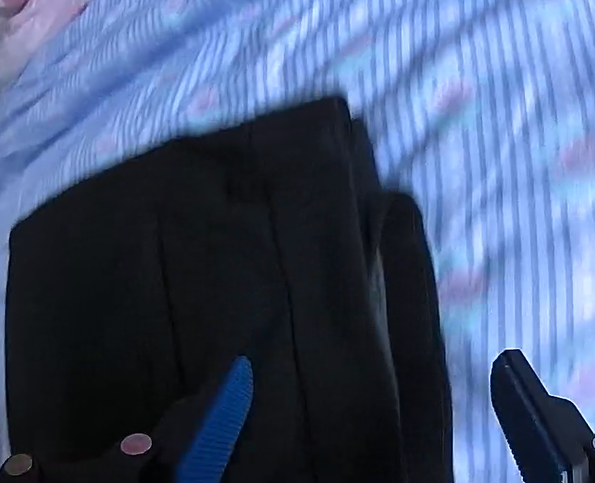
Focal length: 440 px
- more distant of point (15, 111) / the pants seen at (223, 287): point (15, 111)
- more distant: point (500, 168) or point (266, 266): point (266, 266)
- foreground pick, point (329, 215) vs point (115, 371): point (329, 215)
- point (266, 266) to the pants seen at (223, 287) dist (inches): 1
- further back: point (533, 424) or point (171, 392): point (171, 392)
